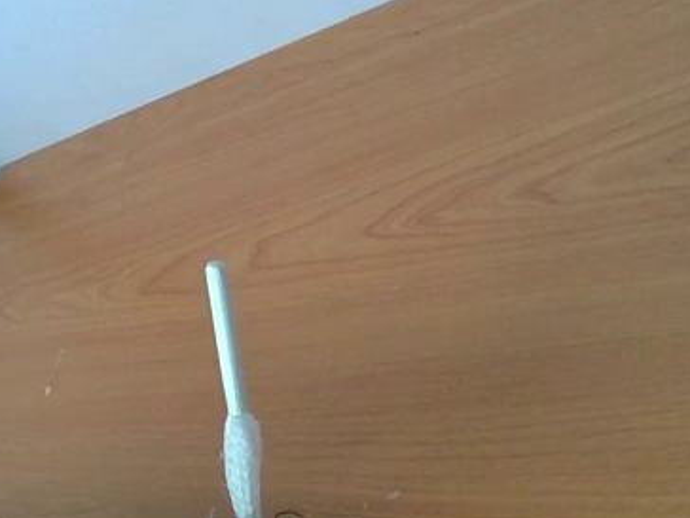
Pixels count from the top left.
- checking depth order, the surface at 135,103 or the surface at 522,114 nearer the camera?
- the surface at 522,114
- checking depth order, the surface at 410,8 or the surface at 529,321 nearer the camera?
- the surface at 529,321
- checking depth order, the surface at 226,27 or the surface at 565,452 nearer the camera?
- the surface at 565,452
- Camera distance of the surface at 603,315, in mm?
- ~367 millimetres
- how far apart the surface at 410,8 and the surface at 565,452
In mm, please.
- ~342 millimetres
